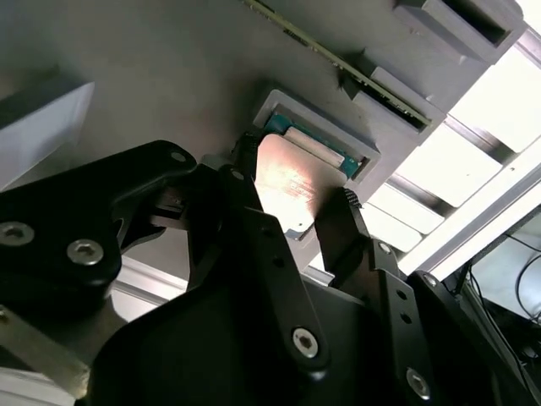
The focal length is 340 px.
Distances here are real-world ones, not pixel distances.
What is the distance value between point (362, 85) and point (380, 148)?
1.66 inches

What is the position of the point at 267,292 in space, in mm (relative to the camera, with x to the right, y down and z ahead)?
(0, 19, 69)

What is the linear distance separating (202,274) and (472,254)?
18.3 centimetres

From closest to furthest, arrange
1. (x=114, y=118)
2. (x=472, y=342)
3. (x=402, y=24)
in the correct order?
(x=472, y=342) < (x=402, y=24) < (x=114, y=118)

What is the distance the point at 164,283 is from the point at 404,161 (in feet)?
0.553

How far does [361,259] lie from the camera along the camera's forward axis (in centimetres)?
11.9

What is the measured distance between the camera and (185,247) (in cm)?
19.7

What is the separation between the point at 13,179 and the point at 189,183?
7.2 cm

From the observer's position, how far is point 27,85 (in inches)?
5.80

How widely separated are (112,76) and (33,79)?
0.118 feet

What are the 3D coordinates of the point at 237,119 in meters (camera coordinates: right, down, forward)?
(-0.014, -0.037, 0.154)

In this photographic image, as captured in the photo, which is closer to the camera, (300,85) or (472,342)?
(472,342)

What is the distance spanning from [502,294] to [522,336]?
0.459 metres

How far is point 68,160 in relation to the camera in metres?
0.167

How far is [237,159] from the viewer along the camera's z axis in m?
0.125

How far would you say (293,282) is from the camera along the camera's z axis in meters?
0.076

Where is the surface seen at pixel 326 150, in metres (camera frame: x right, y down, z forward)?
(0.024, -0.021, 0.142)

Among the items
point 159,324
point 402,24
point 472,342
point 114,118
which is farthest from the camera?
point 114,118

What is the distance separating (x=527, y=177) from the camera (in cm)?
17.5

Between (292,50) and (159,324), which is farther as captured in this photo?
(292,50)

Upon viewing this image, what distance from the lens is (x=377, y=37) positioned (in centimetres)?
13.3

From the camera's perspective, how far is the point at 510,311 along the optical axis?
1414mm

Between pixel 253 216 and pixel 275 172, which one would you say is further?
pixel 275 172
